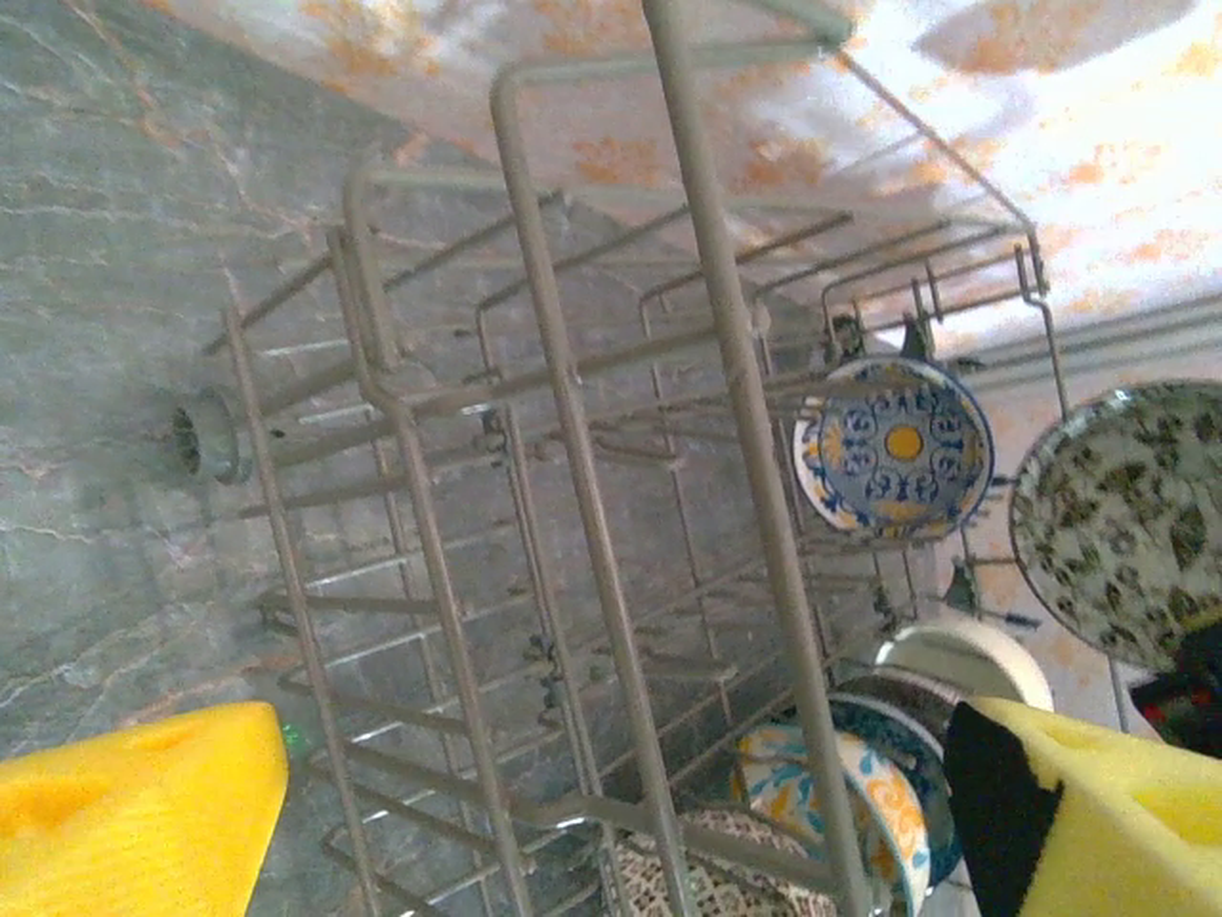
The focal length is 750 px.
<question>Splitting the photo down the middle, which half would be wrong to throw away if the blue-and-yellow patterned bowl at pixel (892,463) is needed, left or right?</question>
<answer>right</answer>
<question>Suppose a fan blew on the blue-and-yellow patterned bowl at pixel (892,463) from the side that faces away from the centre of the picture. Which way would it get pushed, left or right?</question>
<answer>left</answer>
